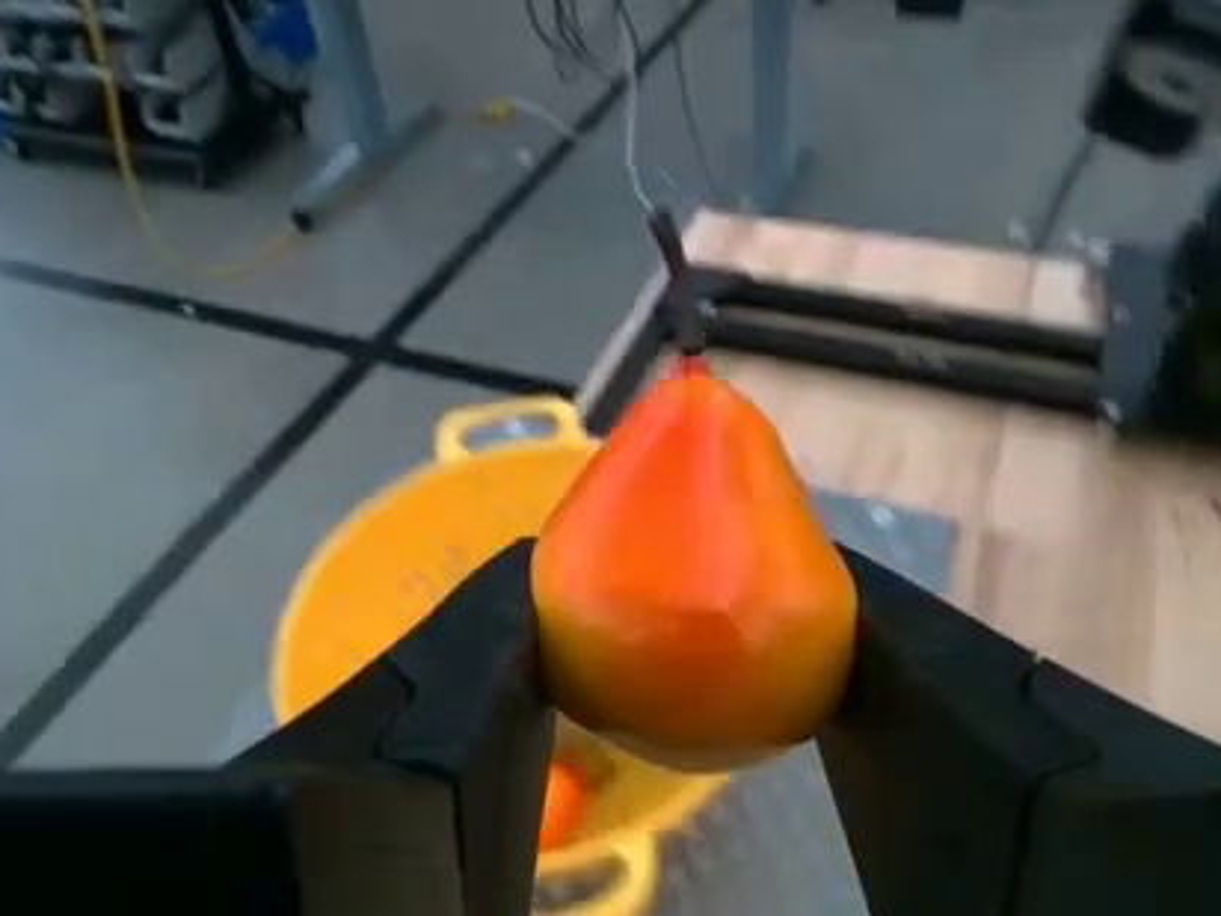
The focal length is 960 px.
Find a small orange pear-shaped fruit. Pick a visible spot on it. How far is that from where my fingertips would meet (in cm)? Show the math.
Where the fingertips would meet: pixel (683, 591), depth ≈ 11.0 cm
Small orange pear-shaped fruit: pixel (694, 594), depth ≈ 7.6 cm
Forward = object depth − fingertip depth = 7.6 − 11.0 = -3.4 cm
Right of the fingertips ≈ -0.2 cm
Down from the fingertips ≈ -0.6 cm
Straight-line distance = √(forward² + right² + down²) = √((-3.4)² + (-0.2)² + (-0.6)²) = 3.5 cm
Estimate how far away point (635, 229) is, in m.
2.448
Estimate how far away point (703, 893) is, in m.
0.289
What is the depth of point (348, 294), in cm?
234.2
